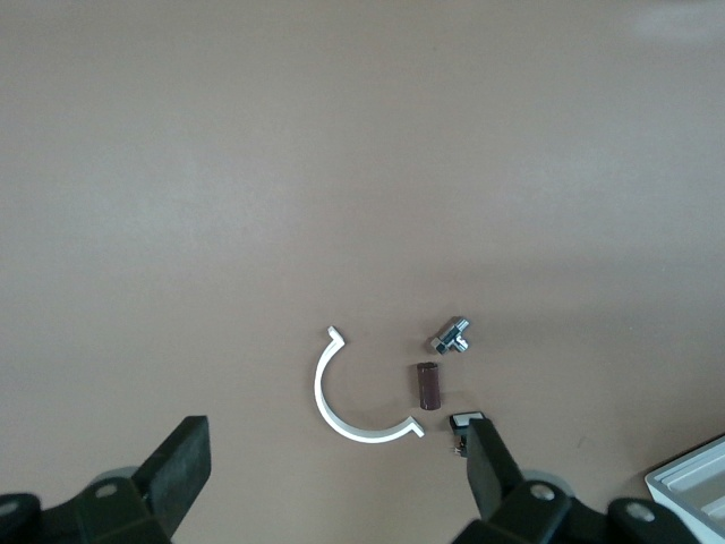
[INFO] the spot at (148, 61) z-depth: 57.1 centimetres
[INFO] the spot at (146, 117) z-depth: 57.8 centimetres
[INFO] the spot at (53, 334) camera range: 60.0 centimetres
